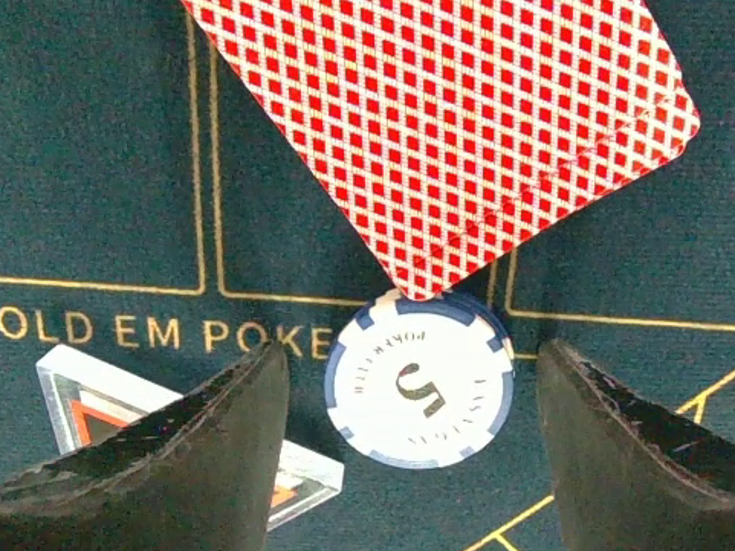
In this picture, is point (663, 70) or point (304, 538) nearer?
point (663, 70)

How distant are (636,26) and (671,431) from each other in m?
0.066

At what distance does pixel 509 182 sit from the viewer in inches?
4.65

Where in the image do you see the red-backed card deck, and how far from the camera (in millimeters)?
(417, 64), 112 millimeters

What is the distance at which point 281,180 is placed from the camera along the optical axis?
0.451ft

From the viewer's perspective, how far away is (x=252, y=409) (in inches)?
4.59

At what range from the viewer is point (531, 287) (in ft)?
0.464

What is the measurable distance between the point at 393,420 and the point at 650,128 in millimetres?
78

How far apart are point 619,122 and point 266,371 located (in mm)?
79

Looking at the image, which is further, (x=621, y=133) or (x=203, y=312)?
(x=203, y=312)

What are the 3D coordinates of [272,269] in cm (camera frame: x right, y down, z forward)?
(-2.0, -0.1, 14.4)

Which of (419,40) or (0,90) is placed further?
(0,90)

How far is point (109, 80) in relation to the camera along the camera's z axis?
13.3cm

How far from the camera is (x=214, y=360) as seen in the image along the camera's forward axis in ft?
0.502

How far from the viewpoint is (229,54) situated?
114 mm

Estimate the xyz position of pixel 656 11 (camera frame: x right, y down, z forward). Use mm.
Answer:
(55, -50, 120)

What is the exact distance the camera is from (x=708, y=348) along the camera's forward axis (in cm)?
14.3

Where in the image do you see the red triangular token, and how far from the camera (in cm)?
(81, 388), 14.8 cm
